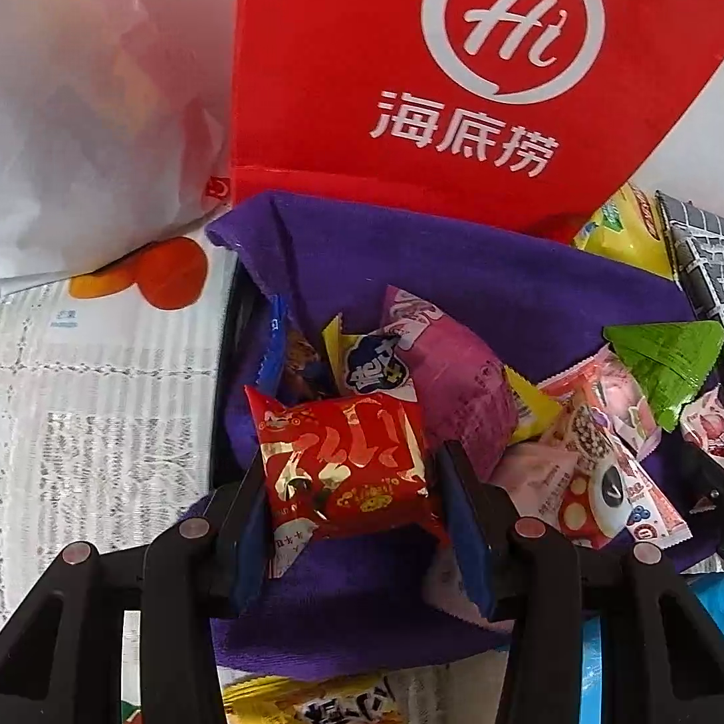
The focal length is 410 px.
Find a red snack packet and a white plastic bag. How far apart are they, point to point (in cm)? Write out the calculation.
Red snack packet: pixel (343, 461), depth: about 9.7 cm
White plastic bag: pixel (36, 173), depth: about 11.4 cm
Gap in the image plane: about 15.8 cm
Depth gap = 11.4 - 9.7 = 1.7 cm
Straight-line distance = sqrt(gap in the image plane^2 + depth gap^2) = sqrt(15.8^2 + 1.7^2) = 15.9 cm
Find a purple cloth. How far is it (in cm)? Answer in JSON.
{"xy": [347, 609], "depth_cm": 13.3}
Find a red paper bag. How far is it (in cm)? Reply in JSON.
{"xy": [458, 50], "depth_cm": 13.5}
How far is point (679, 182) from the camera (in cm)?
33.2
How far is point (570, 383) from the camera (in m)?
0.202
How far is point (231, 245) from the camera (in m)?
0.172
